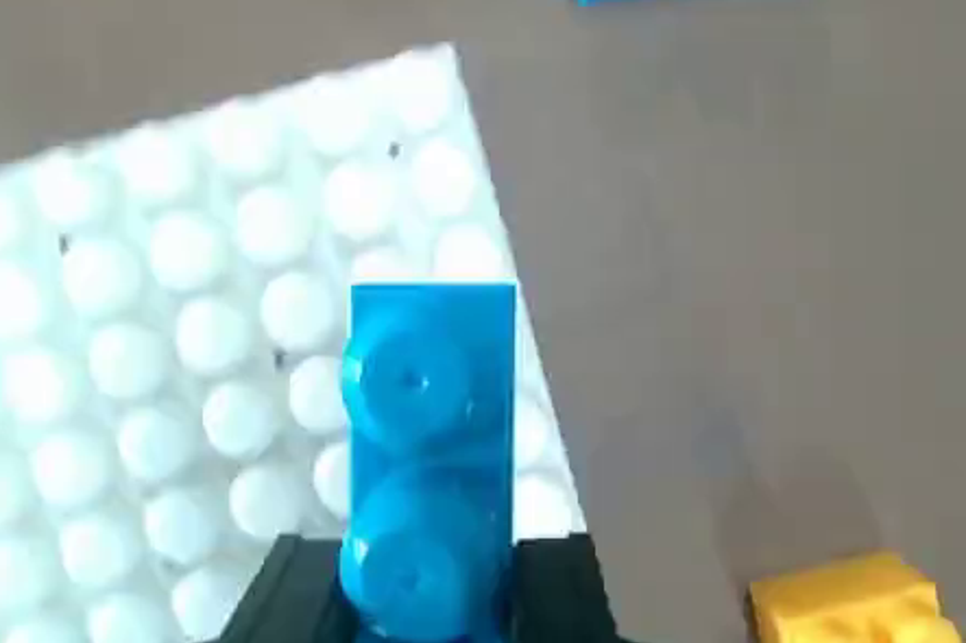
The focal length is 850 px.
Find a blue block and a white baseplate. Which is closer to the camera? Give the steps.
Blue block: at (428, 478), depth ~ 13.2 cm
White baseplate: at (114, 347), depth ~ 29.7 cm
Depths: 13.2 < 29.7
Answer: blue block
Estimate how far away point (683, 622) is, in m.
0.355
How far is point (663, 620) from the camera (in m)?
0.354
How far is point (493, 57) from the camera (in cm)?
33.1
